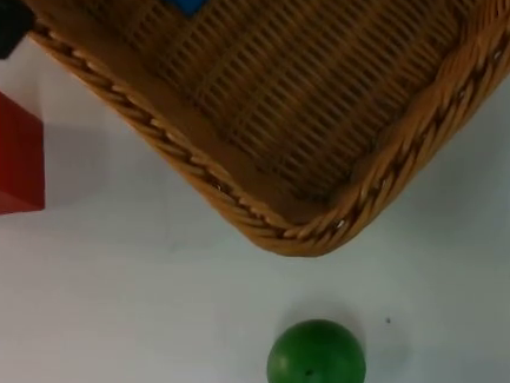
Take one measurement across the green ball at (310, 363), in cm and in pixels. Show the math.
Actual size ≈ 4.2 cm
Edges: (269, 356), (365, 373)
Apparent size = √((365 - 269)² + (373 - 356)²) = 97 px
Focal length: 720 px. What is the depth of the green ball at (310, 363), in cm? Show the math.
Depth = focal length · actual size / apparent size = 720 · 4.2 / 97 = 31.2 cm
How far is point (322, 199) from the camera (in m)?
0.337
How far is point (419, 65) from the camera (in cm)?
35.0
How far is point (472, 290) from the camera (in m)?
0.343
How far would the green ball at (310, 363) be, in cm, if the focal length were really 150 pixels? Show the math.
Depth = focal length · actual size / apparent size = 150 · 4.2 / 97 = 6.5 cm
